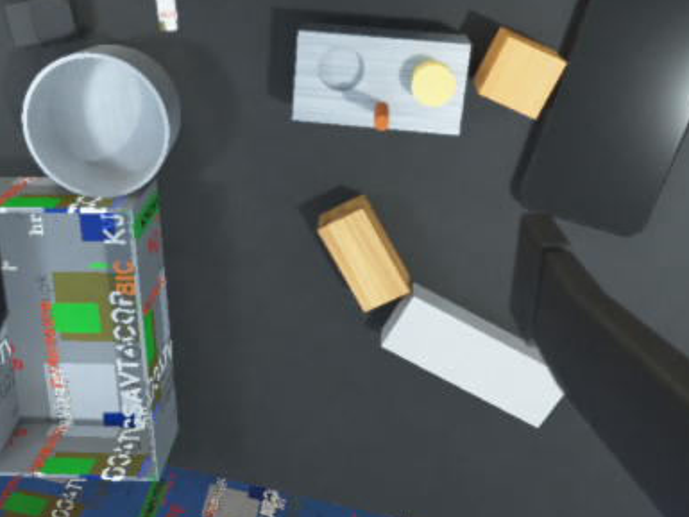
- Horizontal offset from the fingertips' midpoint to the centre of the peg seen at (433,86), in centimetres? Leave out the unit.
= 5
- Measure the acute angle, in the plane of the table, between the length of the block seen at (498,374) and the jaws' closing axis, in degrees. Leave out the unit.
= 27
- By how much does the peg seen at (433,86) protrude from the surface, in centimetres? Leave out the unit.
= 1
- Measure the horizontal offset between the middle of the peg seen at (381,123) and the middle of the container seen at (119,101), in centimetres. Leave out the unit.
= 14
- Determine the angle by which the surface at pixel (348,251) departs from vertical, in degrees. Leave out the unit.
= 90
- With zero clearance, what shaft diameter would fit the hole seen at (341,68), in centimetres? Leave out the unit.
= 2
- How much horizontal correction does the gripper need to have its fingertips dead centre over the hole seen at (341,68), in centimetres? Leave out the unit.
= 1
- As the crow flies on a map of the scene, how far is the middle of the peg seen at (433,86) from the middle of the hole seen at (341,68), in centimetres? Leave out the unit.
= 4
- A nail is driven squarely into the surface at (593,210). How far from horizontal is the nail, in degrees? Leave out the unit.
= 90
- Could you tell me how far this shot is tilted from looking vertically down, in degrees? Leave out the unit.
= 24
